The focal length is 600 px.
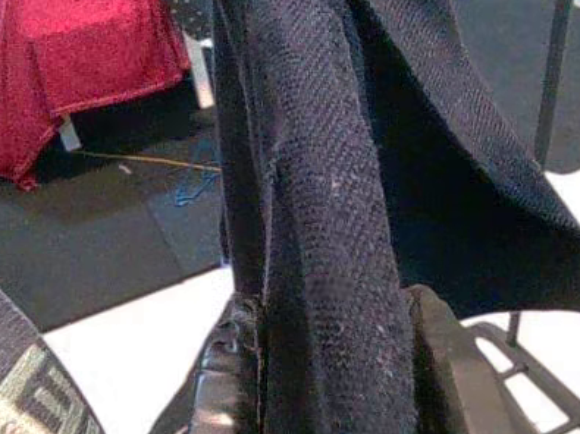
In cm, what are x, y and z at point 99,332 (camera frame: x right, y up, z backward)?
(-34.2, -20.7, -105.3)

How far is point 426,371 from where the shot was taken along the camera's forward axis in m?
0.071

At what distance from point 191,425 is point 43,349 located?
0.338 ft

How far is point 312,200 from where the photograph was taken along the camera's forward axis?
0.246 feet

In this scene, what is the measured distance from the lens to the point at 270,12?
0.089 meters

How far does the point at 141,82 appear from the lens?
55.60 inches

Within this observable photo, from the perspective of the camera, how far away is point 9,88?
54.11 inches

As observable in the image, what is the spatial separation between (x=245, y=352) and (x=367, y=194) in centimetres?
2.4

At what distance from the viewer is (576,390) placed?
90.3 centimetres

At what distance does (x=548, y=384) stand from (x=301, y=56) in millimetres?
817

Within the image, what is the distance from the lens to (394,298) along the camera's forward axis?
0.222 ft

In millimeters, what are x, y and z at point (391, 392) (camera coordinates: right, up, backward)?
(11, -19, -65)

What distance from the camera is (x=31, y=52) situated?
133.2 centimetres

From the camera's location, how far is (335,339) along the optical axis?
6.8 cm

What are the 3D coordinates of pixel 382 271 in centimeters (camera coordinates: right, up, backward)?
(1.0, -0.6, -6.9)
